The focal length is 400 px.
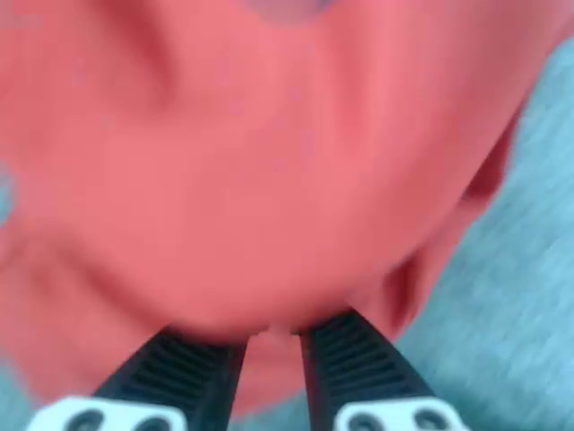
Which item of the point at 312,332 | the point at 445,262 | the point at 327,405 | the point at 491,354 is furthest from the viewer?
the point at 491,354

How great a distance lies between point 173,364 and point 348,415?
0.039 meters

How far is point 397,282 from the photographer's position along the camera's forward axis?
14.7 cm

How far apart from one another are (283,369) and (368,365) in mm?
68

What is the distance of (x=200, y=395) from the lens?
8.1 centimetres

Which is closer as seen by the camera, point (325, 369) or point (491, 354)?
point (325, 369)

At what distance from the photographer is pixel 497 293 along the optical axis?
0.564ft

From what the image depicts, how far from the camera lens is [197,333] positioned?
0.328 feet

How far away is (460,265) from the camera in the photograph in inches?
6.49

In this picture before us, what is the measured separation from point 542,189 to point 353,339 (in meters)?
0.112

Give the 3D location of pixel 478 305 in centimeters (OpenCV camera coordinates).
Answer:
(7.8, 3.8, 17.2)

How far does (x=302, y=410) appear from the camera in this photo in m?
0.174

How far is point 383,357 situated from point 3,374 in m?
0.131

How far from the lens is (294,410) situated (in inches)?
6.81

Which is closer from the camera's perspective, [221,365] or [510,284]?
[221,365]

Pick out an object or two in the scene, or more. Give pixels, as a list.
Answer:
- red shirt (268, 162)

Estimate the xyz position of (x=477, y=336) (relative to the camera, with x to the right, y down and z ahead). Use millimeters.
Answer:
(79, 52, 177)

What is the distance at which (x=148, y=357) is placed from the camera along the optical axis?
88mm
